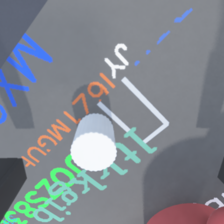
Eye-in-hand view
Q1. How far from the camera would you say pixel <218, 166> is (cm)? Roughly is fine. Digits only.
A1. 11

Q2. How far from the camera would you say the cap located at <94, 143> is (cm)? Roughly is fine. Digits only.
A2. 7

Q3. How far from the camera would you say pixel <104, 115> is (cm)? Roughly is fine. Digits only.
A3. 9

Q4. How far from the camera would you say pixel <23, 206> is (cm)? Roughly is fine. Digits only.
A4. 12

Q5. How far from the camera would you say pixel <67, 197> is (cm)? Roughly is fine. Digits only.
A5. 12

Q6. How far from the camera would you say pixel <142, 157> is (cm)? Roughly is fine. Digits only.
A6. 11

